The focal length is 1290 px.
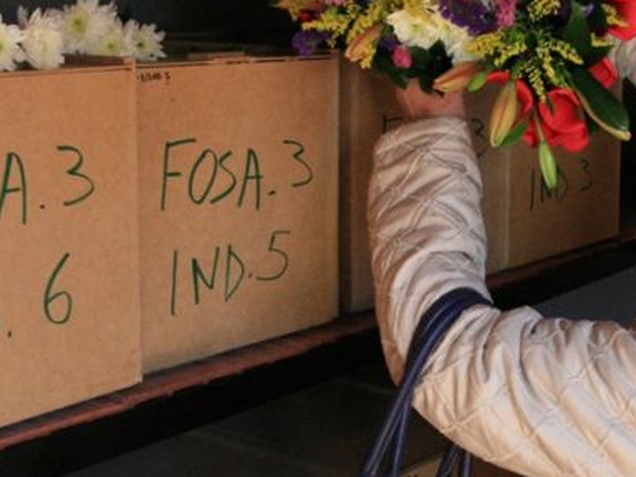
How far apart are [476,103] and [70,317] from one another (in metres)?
0.66

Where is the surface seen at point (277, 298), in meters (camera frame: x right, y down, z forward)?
(-0.04, 0.07, 1.48)

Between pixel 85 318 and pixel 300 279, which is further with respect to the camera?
pixel 300 279

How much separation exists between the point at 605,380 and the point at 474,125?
0.63 metres

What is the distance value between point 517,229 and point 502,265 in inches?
2.2

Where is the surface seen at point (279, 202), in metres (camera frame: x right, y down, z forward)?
(-0.04, -0.04, 1.45)

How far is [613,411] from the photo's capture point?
110cm

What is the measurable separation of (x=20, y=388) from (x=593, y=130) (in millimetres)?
1074

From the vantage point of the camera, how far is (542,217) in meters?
1.86

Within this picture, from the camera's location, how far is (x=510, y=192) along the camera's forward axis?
1781mm

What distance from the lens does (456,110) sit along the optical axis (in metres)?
1.34

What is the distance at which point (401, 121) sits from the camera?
1573 mm

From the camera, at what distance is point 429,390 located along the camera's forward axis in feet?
3.88

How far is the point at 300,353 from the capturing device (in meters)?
1.47

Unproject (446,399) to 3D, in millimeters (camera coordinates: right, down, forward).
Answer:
(117, 147, 1172)

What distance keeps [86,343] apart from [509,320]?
40 centimetres

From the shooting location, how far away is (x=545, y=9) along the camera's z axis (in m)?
1.15

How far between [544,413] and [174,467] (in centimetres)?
71

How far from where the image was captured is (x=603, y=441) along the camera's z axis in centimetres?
110
